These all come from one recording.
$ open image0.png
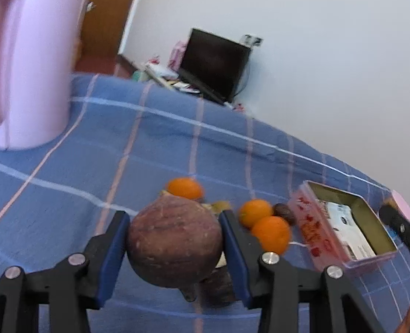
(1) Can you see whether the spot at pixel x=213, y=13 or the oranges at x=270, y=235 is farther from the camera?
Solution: the spot at pixel x=213, y=13
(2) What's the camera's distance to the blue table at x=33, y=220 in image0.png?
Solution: 14.4 centimetres
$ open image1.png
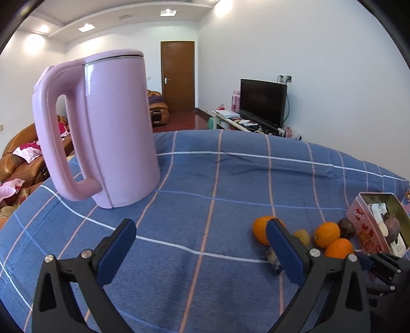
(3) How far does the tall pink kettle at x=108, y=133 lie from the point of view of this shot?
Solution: 15.8 centimetres
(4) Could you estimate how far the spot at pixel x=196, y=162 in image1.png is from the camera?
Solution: 28.2 centimetres
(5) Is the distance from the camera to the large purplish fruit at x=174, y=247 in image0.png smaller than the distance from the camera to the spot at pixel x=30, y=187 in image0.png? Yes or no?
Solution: yes
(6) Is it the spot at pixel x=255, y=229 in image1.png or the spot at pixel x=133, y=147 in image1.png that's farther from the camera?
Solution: the spot at pixel x=133, y=147 in image1.png
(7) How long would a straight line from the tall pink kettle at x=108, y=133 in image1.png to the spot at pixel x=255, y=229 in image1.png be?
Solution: 20.5 centimetres
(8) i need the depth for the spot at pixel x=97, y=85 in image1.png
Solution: 12.3 centimetres
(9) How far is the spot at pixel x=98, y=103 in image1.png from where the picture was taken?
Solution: 13.4 centimetres
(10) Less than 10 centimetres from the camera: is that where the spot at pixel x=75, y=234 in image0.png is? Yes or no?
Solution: no
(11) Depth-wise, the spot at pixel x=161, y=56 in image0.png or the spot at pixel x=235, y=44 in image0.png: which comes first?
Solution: the spot at pixel x=235, y=44 in image0.png
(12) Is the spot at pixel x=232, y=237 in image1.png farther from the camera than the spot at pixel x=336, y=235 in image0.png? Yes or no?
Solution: no
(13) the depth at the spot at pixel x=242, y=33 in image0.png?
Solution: 161.4 centimetres
